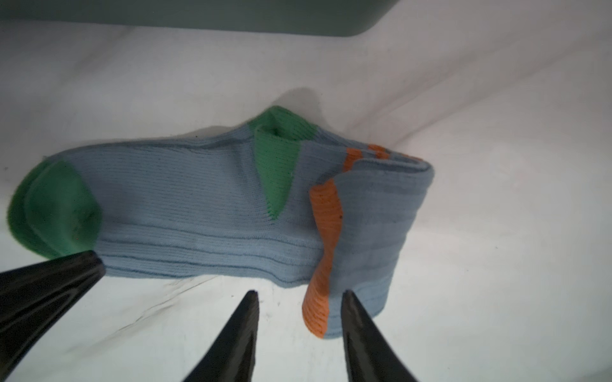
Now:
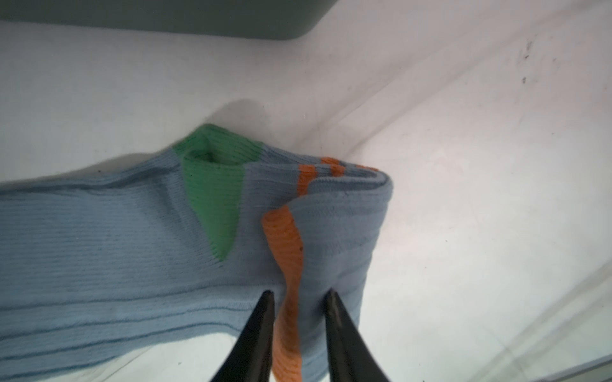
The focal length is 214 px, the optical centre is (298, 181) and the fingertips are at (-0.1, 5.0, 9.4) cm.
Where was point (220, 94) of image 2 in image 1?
[286, 82]
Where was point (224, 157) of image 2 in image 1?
[286, 133]
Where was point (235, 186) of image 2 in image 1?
[291, 158]
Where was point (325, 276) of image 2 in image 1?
[358, 241]
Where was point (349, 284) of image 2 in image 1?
[381, 259]
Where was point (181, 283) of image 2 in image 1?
[242, 230]
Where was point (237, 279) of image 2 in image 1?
[283, 238]
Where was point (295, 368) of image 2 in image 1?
[323, 316]
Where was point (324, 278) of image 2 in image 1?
[357, 243]
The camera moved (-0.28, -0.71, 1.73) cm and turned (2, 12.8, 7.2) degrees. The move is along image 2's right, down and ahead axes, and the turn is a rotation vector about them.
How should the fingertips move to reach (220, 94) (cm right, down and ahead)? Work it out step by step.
In image 1: (286, 82)
Lens distortion: small
With the camera's turn undone = (286, 82) rotated by (-2, -12.8, -7.2) degrees = (225, 92)
Parallax in x = 225 − 220 = 5 px, too small to triangulate
Depth by eye ≈ 9.8 cm
Right of the camera ≈ -3.6 cm
Down from the camera ≈ -3.8 cm
From the fingertips = (right, down, depth) − fingertips = (-3.6, -3.8, 9.8) − (-0.1, 5.0, 9.4) = (-3.5, -8.8, 0.4) cm
Would closing now pinch that exact spot? no
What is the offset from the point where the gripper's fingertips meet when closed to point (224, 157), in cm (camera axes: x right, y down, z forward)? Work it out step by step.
In image 1: (286, 133)
Lens distortion: small, but non-square pixels can throw off triangulation
Depth by eye ≈ 9.8 cm
Right of the camera = (x − centre x) × depth ÷ focal length = (224 − 298) × 9.8 ÷ 214 = -3.4 cm
Down from the camera = (y − centre y) × depth ÷ focal length = (157 − 181) × 9.8 ÷ 214 = -1.1 cm
From the fingertips = (right, down, depth) − fingertips = (-3.4, -1.1, 9.8) − (-0.1, 5.0, 9.4) = (-3.3, -6.1, 0.4) cm
Would closing now pinch that exact spot? no
